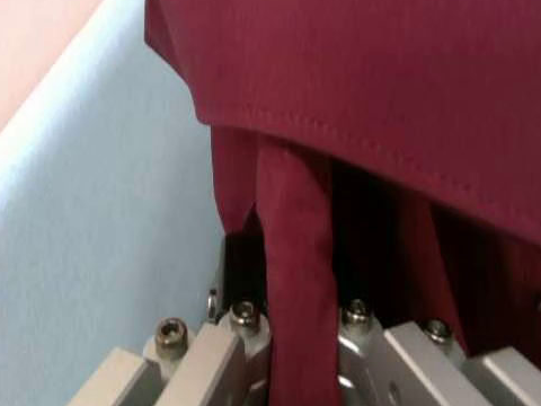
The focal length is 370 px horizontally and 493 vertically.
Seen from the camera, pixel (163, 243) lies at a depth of 59.5 cm.
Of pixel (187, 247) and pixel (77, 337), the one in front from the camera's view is pixel (77, 337).
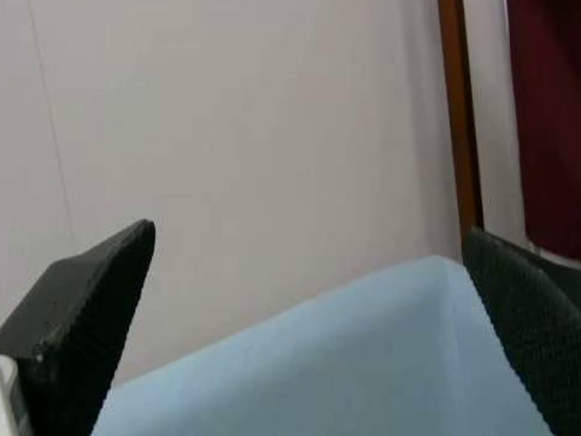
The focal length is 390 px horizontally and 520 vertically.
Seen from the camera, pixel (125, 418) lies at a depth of 47.3 cm.
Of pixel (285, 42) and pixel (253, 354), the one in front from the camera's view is pixel (253, 354).
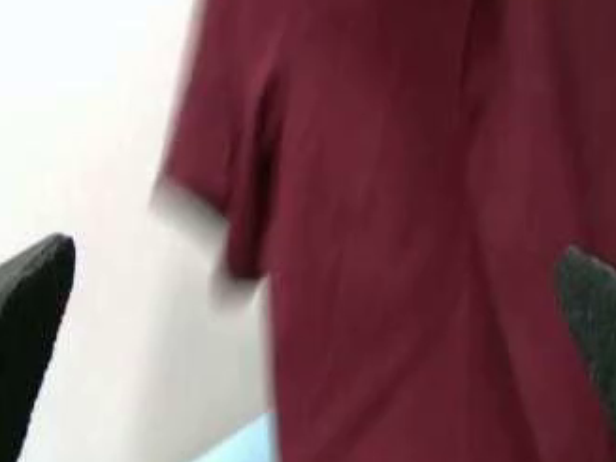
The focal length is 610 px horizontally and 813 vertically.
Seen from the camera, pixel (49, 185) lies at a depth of 62.6 cm.
